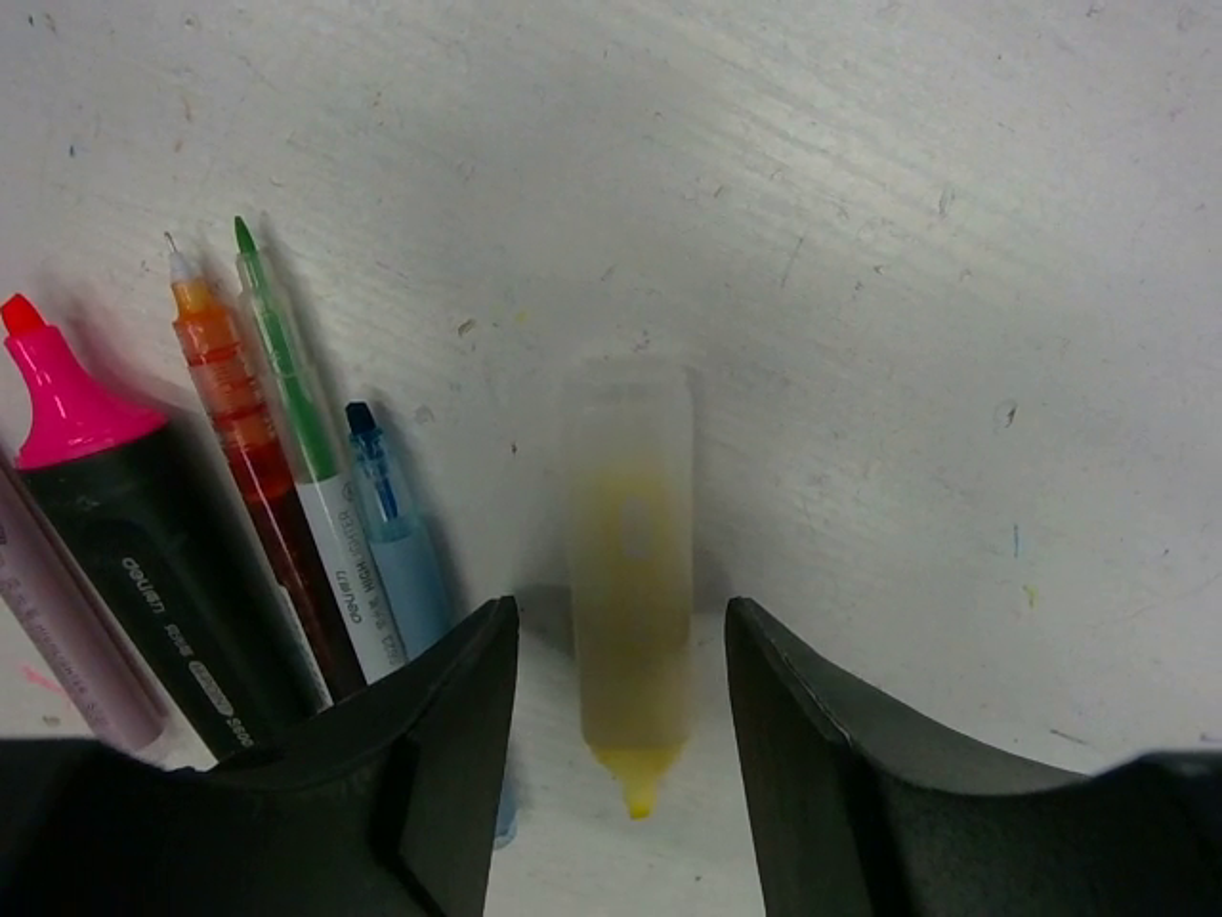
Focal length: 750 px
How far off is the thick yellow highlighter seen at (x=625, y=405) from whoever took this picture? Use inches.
Roughly 5.5 in.
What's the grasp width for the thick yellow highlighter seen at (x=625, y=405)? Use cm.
It's about 2.3 cm across.
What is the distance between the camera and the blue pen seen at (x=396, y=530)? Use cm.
That's 14.1 cm.
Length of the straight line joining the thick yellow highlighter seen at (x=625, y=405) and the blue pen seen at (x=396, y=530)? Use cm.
Approximately 4.9 cm.
